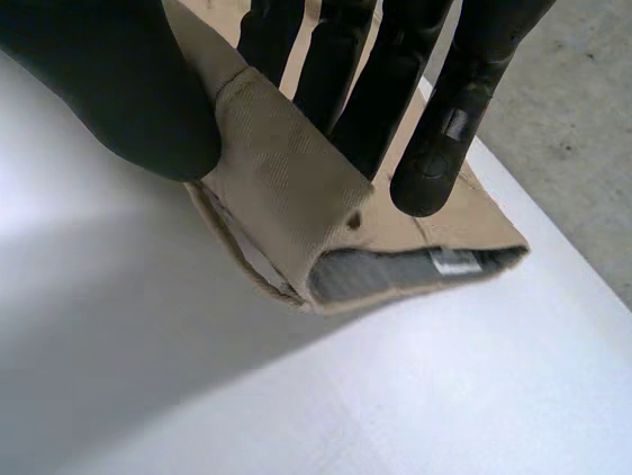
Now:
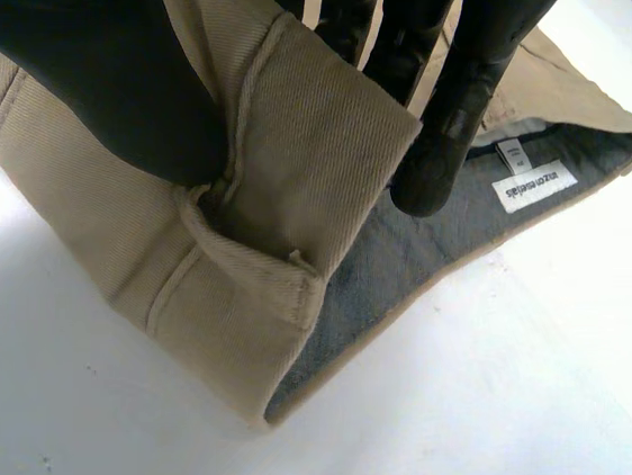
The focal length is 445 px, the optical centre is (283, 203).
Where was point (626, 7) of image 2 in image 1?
[510, 184]
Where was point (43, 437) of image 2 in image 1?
out of view
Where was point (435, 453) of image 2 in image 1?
out of view
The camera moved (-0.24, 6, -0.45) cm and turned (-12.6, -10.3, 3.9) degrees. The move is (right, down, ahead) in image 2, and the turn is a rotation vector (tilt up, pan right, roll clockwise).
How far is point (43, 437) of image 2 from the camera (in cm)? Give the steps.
Match in image 1: out of view, so can't triangulate
Depth by eye ≈ 11.7 cm
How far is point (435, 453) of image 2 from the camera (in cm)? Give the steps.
Match in image 1: out of view, so can't triangulate
Depth by eye ≈ 15.1 cm
